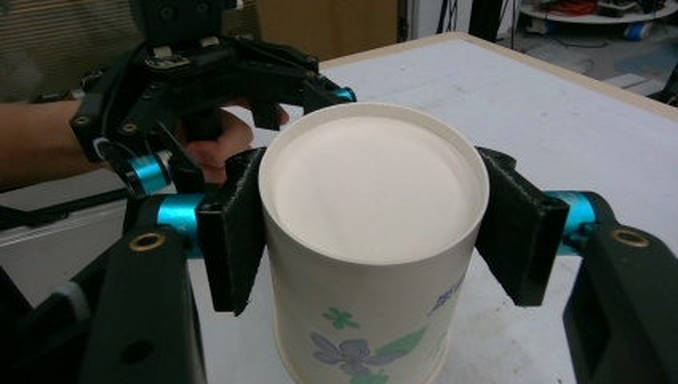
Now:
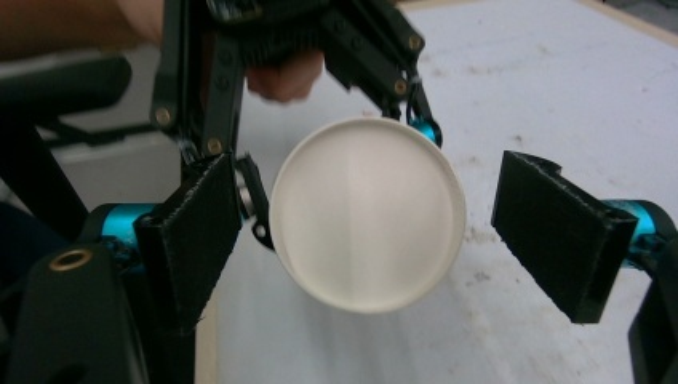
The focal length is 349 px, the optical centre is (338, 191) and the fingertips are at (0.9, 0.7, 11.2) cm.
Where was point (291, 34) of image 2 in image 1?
[215, 79]
